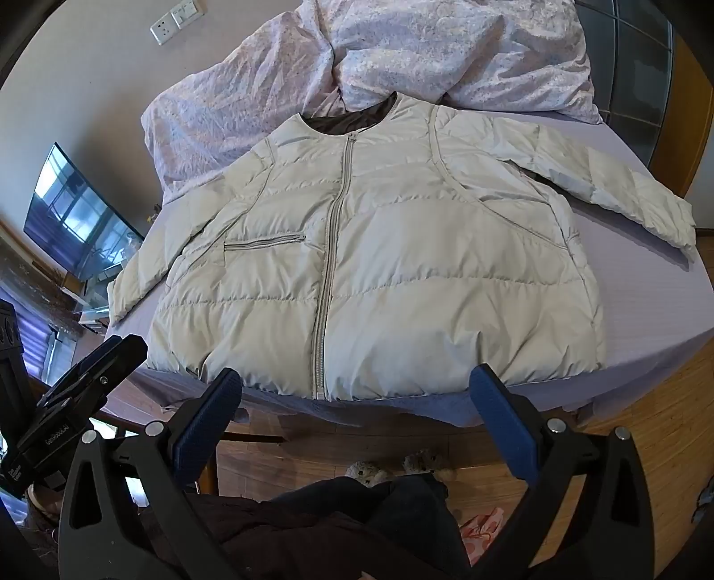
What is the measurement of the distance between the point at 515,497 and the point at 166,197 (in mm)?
1511

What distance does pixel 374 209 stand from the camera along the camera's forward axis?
0.301m

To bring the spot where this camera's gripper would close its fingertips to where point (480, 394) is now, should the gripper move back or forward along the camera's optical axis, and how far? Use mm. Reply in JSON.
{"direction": "back", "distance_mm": 36}

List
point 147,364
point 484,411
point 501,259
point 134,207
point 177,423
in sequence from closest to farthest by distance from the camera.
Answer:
point 177,423
point 484,411
point 501,259
point 147,364
point 134,207

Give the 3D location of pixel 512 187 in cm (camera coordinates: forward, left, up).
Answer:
(26.6, -18.1, 11.9)

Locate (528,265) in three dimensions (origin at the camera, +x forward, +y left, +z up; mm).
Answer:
(227, -165, 23)

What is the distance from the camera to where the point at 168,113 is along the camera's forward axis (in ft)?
1.590

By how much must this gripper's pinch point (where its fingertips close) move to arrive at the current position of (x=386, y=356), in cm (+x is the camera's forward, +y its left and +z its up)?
(8.1, -2.2, -1.5)

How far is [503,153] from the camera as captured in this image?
0.298 meters

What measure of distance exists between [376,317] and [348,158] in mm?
305

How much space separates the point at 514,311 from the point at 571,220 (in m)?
0.138

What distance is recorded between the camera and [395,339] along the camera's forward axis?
0.692ft

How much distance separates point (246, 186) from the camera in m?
0.451

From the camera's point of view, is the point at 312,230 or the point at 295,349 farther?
the point at 312,230

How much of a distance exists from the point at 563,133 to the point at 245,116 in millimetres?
665

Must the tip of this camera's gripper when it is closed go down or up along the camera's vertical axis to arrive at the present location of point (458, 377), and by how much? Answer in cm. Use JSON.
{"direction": "down", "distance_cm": 2.9}

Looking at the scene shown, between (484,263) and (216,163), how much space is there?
0.652m

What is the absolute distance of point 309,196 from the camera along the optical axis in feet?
1.153

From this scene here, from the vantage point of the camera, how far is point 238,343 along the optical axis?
252mm

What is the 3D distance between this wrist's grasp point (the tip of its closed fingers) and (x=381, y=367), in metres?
0.087

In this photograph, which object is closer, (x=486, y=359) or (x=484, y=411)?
(x=484, y=411)

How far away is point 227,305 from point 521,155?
1.349ft

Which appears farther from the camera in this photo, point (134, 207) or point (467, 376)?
point (134, 207)

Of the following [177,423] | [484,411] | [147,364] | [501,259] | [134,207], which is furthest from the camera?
[134,207]

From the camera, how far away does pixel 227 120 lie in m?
0.493

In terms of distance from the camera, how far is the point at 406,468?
742 mm

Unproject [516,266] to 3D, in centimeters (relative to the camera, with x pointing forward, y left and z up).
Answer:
(22.7, -15.0, 2.2)
